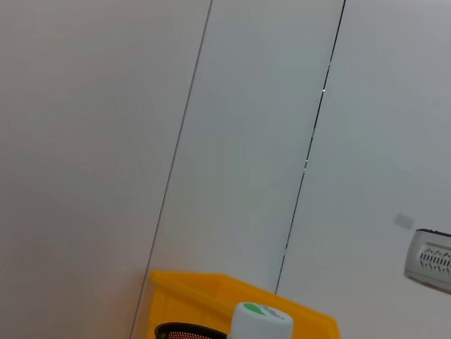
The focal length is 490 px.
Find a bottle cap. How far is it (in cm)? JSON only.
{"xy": [260, 325], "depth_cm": 24.5}
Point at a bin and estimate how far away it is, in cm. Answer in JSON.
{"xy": [224, 292], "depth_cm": 68.7}
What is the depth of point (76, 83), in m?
0.493
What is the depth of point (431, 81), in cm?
87.9
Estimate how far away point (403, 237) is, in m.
0.873
